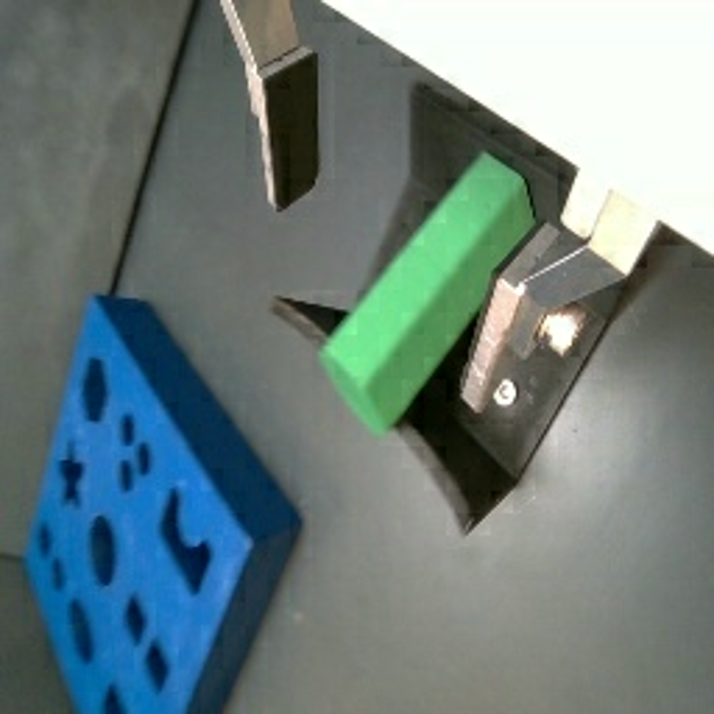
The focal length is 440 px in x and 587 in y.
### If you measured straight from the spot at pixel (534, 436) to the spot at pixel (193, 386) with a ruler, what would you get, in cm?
25 centimeters

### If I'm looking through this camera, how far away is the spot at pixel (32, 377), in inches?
17 inches

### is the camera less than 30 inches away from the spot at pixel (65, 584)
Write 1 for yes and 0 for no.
1

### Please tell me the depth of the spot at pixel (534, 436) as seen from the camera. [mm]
212 millimeters

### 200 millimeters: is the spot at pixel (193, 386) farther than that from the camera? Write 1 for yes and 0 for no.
1

